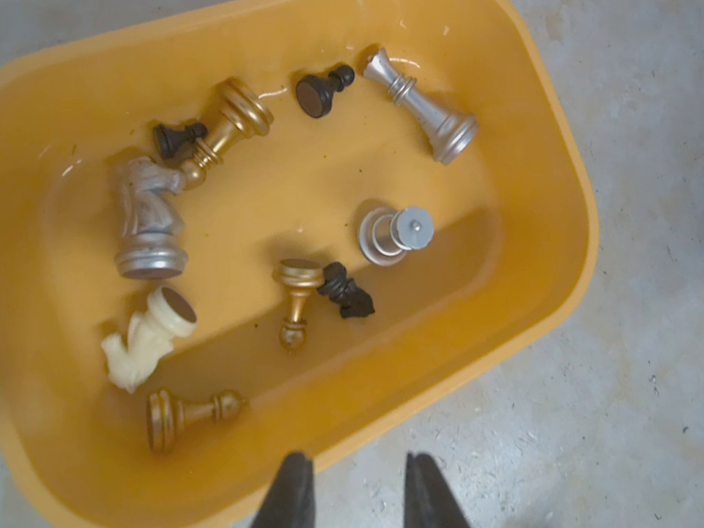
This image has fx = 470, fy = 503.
Where do I need to move, side to side and up and down, to be pointing at the black pawn located at <318, 90>? Tell me briefly. Answer: That's 11 millimeters left and 27 millimeters up.
Along the approach direction, how far is the black pawn located at <318, 90> past the fingertips? Tell me briefly. Answer: I'd say 169 millimeters.
